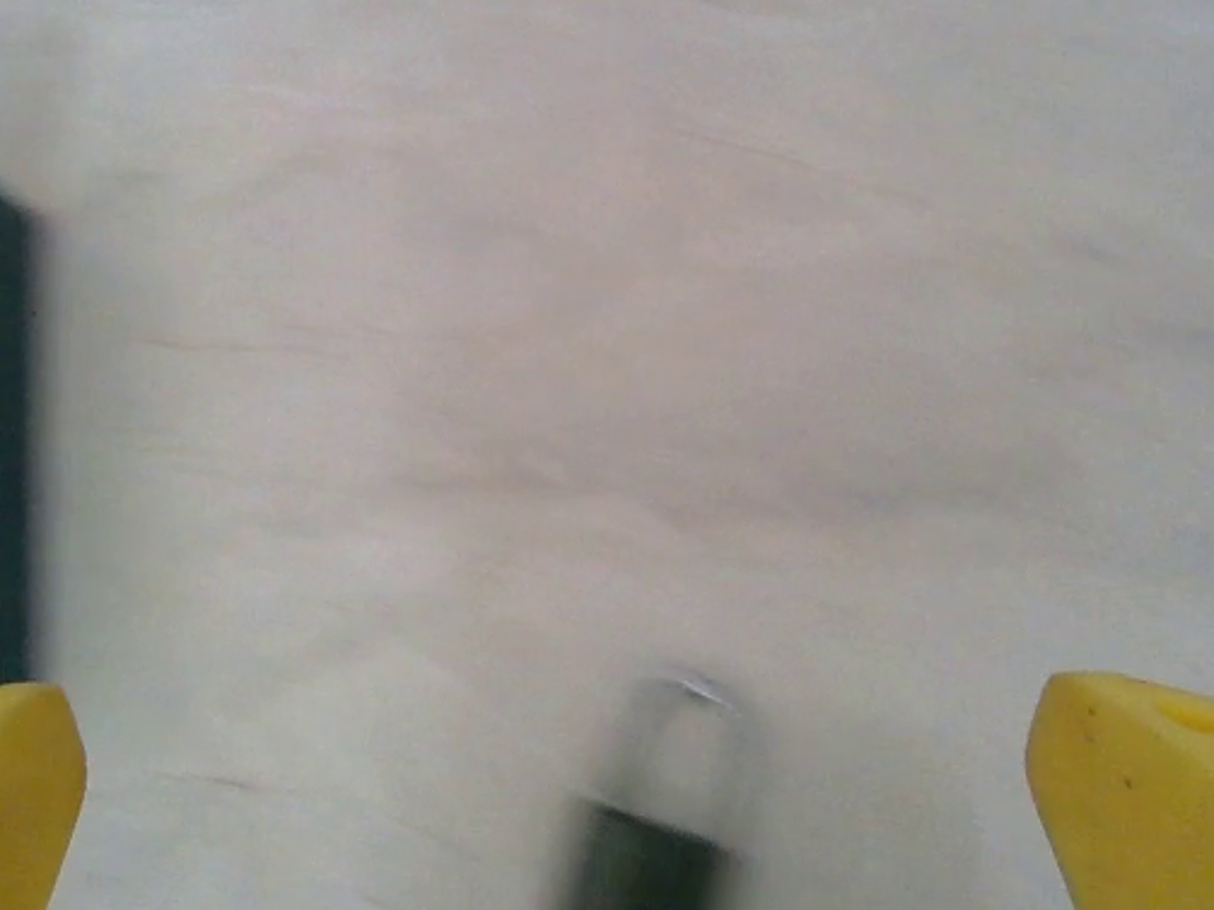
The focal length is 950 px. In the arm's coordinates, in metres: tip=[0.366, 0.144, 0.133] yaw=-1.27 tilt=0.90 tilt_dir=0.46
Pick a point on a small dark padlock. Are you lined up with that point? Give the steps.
Small dark padlock: pixel (648, 870)
Spot straight below the gripper: (664, 769)
Error right in the image ≈ -0.005 m
Error up in the image ≈ -0.018 m
Image right, in the arm's axes = (cos(yaw), sin(yaw)) = (cos(-1.27), sin(-1.27)) = (0.296, -0.955)
Image up, in the arm's axes = (-sin(yaw), cos(yaw)) = (0.955, 0.296)
Move = error right × image right + error up × image up = -0.005 × (0.296, -0.955) + (-0.018) × (0.955, 0.296) = (-0.019, -0.001) m
Goal = tip + move = (0.366, 0.144) + (-0.019, -0.001) = (0.347, 0.143) m
Length of the move = √((-0.019)² + (-0.001)²) = 0.019 m
Lined up (within 0.02 m)? 0.019 < 0.02, so yes
